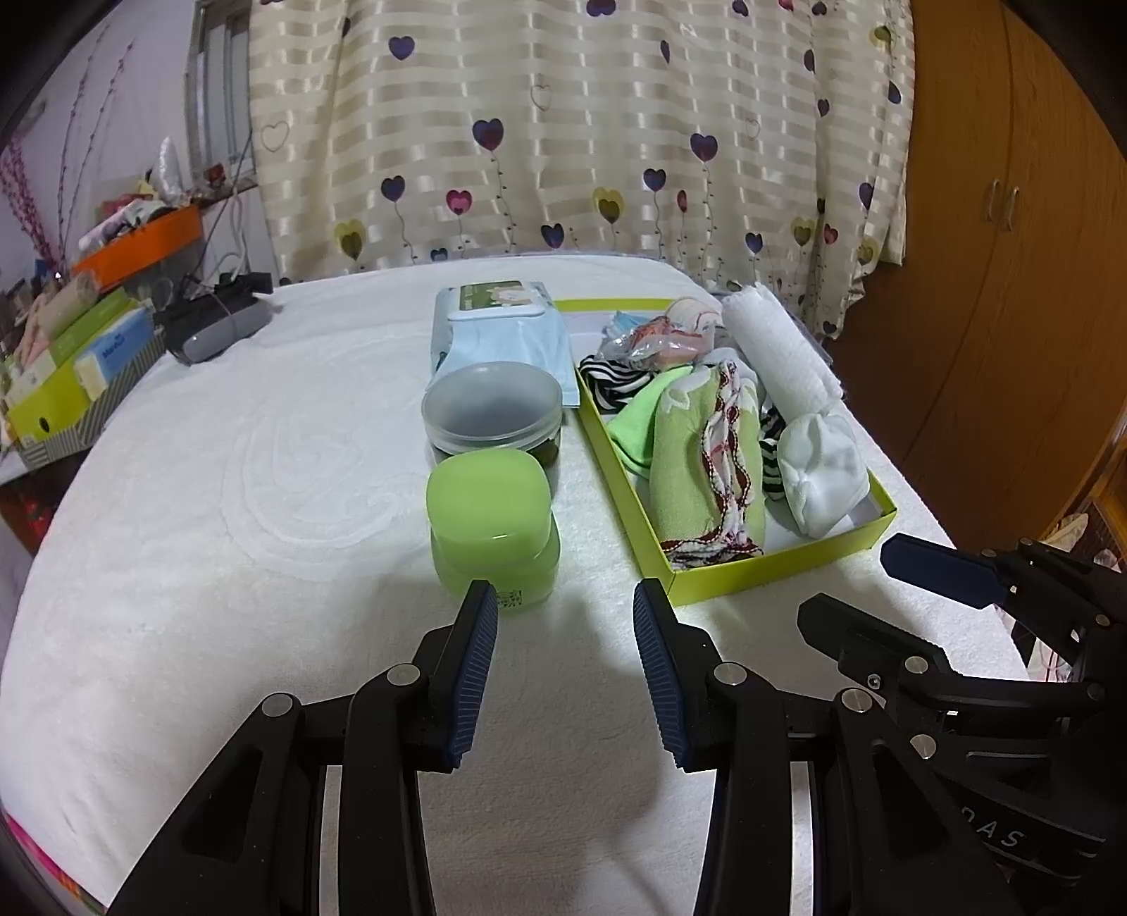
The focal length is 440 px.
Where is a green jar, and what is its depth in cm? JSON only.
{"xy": [490, 518], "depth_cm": 15.4}
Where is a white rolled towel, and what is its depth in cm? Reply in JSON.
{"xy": [775, 353], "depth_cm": 23.1}
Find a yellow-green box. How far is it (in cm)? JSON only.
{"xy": [782, 568], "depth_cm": 18.9}
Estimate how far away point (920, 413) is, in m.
0.74
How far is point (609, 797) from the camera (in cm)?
13.0
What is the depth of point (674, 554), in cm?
18.3
